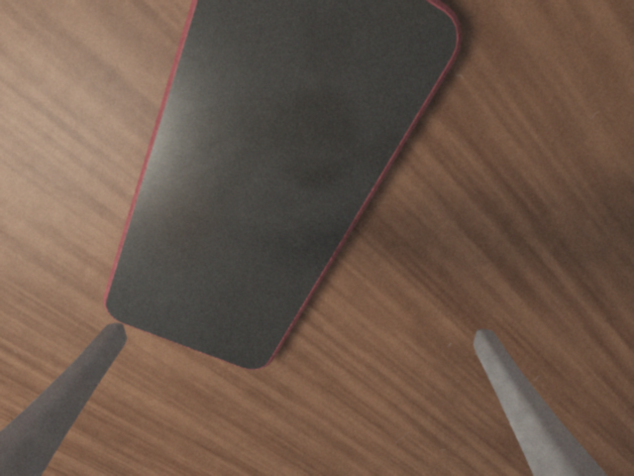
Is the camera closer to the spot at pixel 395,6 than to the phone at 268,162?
Yes.
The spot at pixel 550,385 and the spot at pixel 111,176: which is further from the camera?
The spot at pixel 550,385.
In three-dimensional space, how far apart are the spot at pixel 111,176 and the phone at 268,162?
Around 6 cm.
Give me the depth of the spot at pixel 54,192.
Around 14 cm.
